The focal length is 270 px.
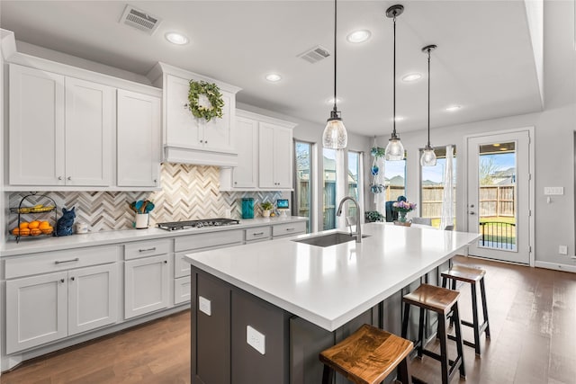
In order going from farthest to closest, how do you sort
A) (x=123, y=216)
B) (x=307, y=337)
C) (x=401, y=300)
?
(x=123, y=216)
(x=401, y=300)
(x=307, y=337)

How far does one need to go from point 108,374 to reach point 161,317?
891 mm

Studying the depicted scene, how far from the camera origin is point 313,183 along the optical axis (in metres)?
5.36

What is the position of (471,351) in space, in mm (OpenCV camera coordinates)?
(1568, 1364, 2340)

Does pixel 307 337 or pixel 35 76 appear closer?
pixel 307 337

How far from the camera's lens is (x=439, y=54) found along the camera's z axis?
272 cm

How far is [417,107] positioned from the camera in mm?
4504

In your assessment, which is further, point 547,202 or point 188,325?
point 547,202

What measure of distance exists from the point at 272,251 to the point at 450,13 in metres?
2.25

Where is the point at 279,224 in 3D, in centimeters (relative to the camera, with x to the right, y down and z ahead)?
(-12, 47, 398)

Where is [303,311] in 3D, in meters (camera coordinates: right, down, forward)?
(0.06, 0.46, 1.04)

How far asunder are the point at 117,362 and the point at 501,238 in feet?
20.4

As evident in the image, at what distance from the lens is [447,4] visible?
199 centimetres

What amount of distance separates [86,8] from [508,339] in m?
4.49

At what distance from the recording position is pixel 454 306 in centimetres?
199

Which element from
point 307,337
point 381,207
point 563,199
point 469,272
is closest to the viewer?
point 307,337

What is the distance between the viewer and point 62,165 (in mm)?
2449

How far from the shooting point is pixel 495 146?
17.0 feet

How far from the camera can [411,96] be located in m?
3.97

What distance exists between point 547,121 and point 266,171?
15.9 feet

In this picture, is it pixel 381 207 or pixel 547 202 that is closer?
pixel 547 202

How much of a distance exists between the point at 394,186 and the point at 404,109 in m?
2.52

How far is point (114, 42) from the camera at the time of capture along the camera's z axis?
253cm
